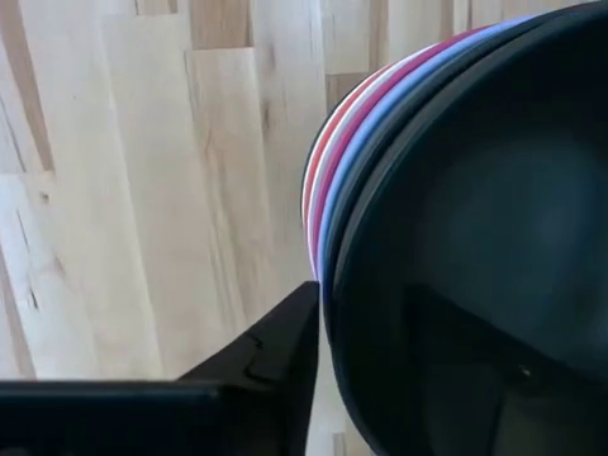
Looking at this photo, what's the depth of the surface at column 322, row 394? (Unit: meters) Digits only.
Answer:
0.33
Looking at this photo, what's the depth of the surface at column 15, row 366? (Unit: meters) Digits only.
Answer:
0.31
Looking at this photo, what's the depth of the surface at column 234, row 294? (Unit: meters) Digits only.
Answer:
0.31
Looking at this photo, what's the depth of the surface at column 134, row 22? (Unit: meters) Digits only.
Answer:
0.26
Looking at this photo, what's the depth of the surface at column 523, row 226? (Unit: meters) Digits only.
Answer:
0.14
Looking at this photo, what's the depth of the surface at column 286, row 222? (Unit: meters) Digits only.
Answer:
0.29
